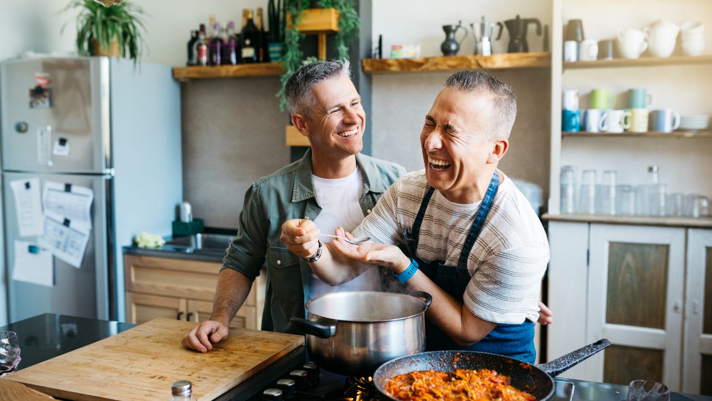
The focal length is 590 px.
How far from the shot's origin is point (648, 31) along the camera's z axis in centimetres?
304

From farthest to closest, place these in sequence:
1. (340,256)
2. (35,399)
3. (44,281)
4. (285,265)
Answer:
1. (44,281)
2. (285,265)
3. (340,256)
4. (35,399)

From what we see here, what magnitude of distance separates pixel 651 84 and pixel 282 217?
7.63 feet

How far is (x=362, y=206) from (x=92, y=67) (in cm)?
226

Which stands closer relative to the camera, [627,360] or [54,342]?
[54,342]

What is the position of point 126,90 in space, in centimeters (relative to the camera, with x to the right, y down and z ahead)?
(-138, -66, 353)

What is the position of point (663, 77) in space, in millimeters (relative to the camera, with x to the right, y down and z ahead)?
(1667, -664, 3178)

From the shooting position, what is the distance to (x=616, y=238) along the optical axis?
3.02m

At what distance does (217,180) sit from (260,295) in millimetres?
1181

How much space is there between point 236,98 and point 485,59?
1.74 metres

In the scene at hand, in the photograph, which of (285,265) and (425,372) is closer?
(425,372)

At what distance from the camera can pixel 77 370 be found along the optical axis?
55.4 inches

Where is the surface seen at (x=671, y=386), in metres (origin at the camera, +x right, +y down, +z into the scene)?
(1.62, 0.95, 3.01)

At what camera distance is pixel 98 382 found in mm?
1328

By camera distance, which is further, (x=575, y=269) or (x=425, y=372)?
(x=575, y=269)

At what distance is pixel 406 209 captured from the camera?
5.37ft

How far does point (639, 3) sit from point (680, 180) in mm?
981

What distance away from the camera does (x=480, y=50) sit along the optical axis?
328 centimetres

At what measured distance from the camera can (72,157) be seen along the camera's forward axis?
351cm

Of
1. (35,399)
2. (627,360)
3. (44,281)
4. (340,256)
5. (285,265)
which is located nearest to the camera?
(35,399)

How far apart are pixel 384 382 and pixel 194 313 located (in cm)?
252

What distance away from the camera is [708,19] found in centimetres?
309

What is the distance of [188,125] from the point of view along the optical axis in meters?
4.16
